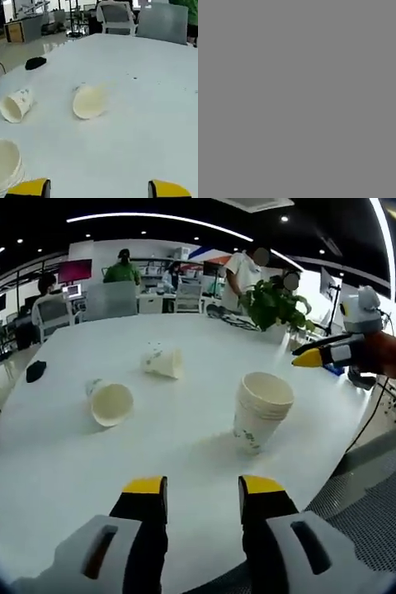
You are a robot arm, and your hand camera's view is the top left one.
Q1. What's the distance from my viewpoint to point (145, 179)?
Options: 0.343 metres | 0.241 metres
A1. 0.241 metres

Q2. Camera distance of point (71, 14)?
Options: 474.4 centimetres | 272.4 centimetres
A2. 474.4 centimetres

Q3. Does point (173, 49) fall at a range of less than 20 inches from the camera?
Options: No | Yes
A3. No

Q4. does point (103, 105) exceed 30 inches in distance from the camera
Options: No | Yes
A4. No

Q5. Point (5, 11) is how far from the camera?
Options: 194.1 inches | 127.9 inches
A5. 194.1 inches

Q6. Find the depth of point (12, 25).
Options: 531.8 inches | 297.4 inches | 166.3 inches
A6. 166.3 inches

